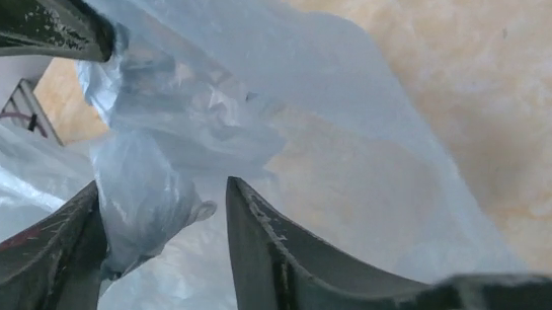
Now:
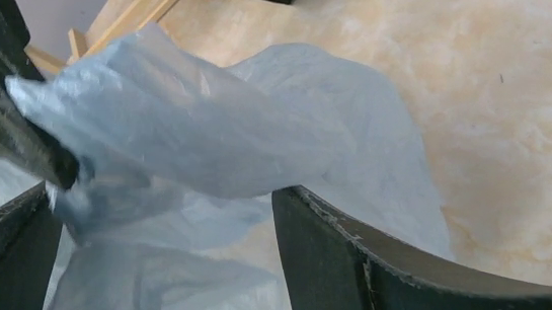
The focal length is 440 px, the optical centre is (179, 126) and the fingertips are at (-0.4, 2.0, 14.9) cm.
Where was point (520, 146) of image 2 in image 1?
[521, 102]
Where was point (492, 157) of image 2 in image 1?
[492, 114]
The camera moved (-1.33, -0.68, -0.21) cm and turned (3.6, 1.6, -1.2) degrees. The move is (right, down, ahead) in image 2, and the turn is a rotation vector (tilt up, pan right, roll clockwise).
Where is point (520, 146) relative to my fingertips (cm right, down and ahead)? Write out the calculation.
In image 1: (521, 102)
Lens distortion: small
Corrected for the turn = (521, 102) rotated by (-3.6, -1.6, 1.2) degrees = (502, 137)
Shift in x = 502 - 520 = -18 px
Pixels from centre = 502 - 179 = 323 px
Depth = (focal length * move right - pixels from centre * move ahead) / shift = (440 * (-1.33) - 323 * (-0.21)) / (-18) = (-585.2 - (-67.83)) / (-18) = -517.37 / (-18) = 28.7 cm
Right of the camera: about 22.6 cm
Down from the camera: about 1.3 cm
Offset = (right, down, depth) - fingertips = (22.6, 1.3, 28.7) - (-0.4, 2.0, 14.9) = (23.0, -0.7, 13.8) cm
Would the fingertips close on that exact spot? no
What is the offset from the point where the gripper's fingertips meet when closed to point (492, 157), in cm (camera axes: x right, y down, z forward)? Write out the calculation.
In image 1: (492, 114)
Lens distortion: small
Corrected for the turn = (492, 114) rotated by (-3.6, -1.6, 1.2) degrees = (474, 148)
Shift in x = 474 - 492 = -18 px
Pixels from centre = 474 - 179 = 295 px
Depth = (focal length * move right - pixels from centre * move ahead) / shift = (440 * (-1.33) - 295 * (-0.21)) / (-18) = (-585.2 - (-61.95)) / (-18) = -523.25 / (-18) = 29.1 cm
Right of the camera: about 21.0 cm
Down from the camera: about 2.1 cm
Offset = (right, down, depth) - fingertips = (21.0, 2.1, 29.1) - (-0.4, 2.0, 14.9) = (21.4, 0.1, 14.2) cm
Would the fingertips close on that exact spot? no
